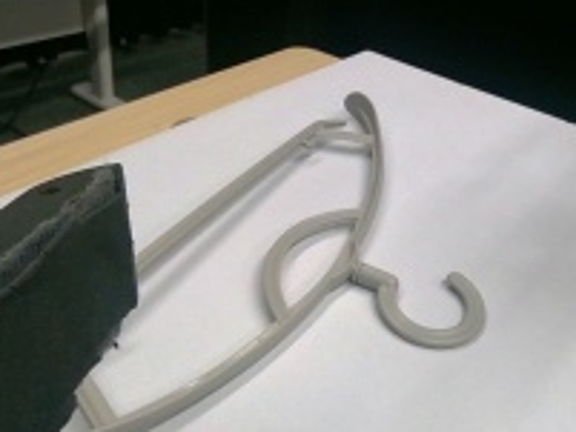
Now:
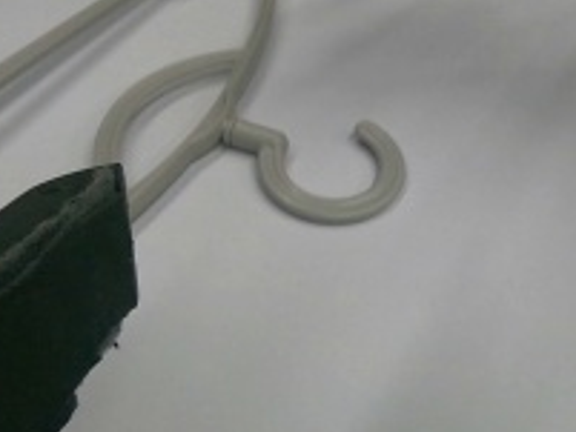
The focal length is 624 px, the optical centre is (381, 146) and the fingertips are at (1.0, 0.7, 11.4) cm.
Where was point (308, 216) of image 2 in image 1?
[413, 340]
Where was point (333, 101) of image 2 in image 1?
[431, 255]
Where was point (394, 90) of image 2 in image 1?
[478, 250]
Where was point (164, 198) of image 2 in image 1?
[308, 319]
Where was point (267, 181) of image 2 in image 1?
[385, 311]
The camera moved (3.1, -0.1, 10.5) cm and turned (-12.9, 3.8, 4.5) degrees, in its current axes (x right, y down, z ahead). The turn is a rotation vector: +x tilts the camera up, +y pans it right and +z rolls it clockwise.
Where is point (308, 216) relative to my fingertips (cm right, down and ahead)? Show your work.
Same point in image 1: (413, 340)
Lens distortion: small
Without the rotation = (413, 340) rotated by (12.9, -3.8, -4.5) degrees = (380, 192)
Disparity in x = 380 - 308 = 72 px
Pixels from centre = 380 - 381 = -1 px
Depth = (focal length * move right - pixels from centre * move ahead) / disparity = (624 * 3.1 - (-1) * 10.5) / 72 = (1934.4 - (-10.5)) / 72 = 1944.9 / 72 = 27.0 cm
Right of the camera = (x - centre x) * depth / focal length = (308 - 381) * 27.0 / 624 = -3.2 cm
Down from the camera = (y - centre y) * depth / focal length = (216 - 146) * 27.0 / 624 = 3.0 cm
From the fingertips = (right, down, depth) - fingertips = (-3.2, 3.0, 27.0) - (1.0, 0.7, 11.4) = (-4.2, 2.3, 15.6) cm
Would closing now pinch that exact spot? no
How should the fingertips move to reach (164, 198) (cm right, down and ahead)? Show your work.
Same point in image 1: (308, 319)
Lens distortion: small
Without the rotation = (308, 319) rotated by (12.9, -3.8, -4.5) degrees = (277, 182)
Disparity in x = 277 - 164 = 113 px
Pixels from centre = 277 - 381 = -104 px
Depth = (focal length * move right - pixels from centre * move ahead) / disparity = (624 * 3.1 - (-104) * 10.5) / 113 = (1934.4 - (-1092)) / 113 = 3026.4 / 113 = 26.8 cm
Right of the camera = (x - centre x) * depth / focal length = (164 - 381) * 26.8 / 624 = -9.3 cm
Down from the camera = (y - centre y) * depth / focal length = (198 - 146) * 26.8 / 624 = 2.2 cm
From the fingertips = (right, down, depth) - fingertips = (-9.3, 2.2, 26.8) - (1.0, 0.7, 11.4) = (-10.3, 1.5, 15.4) cm
Would closing now pinch that exact spot? no
